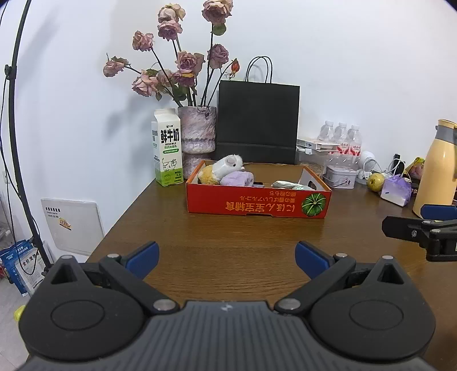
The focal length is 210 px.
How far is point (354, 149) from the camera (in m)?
0.711
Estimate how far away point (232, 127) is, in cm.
63.7
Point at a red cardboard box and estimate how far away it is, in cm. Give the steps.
Position in the image: (205, 199)
Edge pixels: (185, 186), (331, 193)
Apparent size = √((331 - 185)² + (193 - 186)²) = 146 px
True size ≈ 32.3 cm
Distance from the camera = focal length · true size / apparent size = 210 · 32.3 / 146 = 46.5 cm
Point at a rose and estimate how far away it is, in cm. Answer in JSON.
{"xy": [168, 28], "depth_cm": 39.2}
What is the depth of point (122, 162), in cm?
78.0
